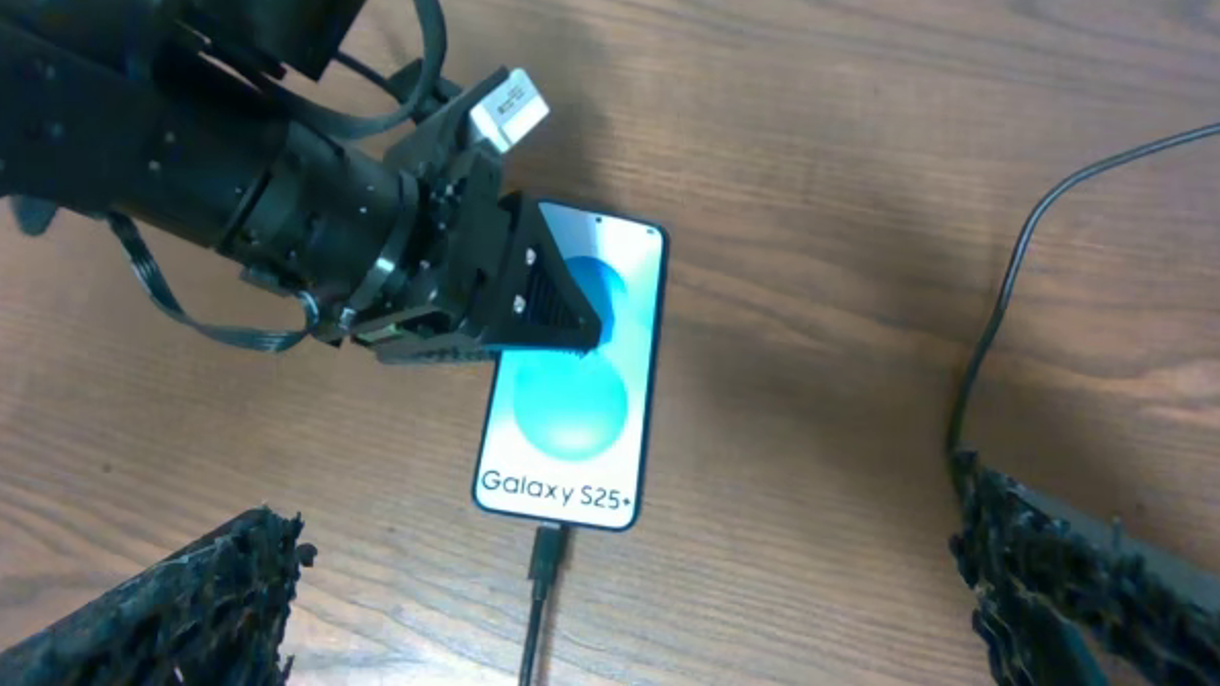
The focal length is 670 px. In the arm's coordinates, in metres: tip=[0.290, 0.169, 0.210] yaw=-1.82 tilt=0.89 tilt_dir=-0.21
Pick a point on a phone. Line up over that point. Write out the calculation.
Phone: at (563, 443)
Going straight down, the gripper lands at: (632, 615)
Error right in the image ≈ -0.031 m
Error up in the image ≈ 0.073 m
Image right, in the arm's axes = (cos(yaw), sin(yaw)) = (cos(-1.82), sin(-1.82)) = (-0.247, -0.969)
Image up, in the arm's axes = (-sin(yaw), cos(yaw)) = (0.969, -0.247)
Move = error right × image right + error up × image up = -0.031 × (-0.247, -0.969) + 0.073 × (0.969, -0.247) = (0.078, 0.012) m
Goal = tip + move = (0.290, 0.169) + (0.078, 0.012) = (0.368, 0.181) m
Length of the move = √(0.078² + 0.012²) = 0.079 m
Lined up to begin with (within 0.02 m)? 0.079 ≥ 0.02, so no
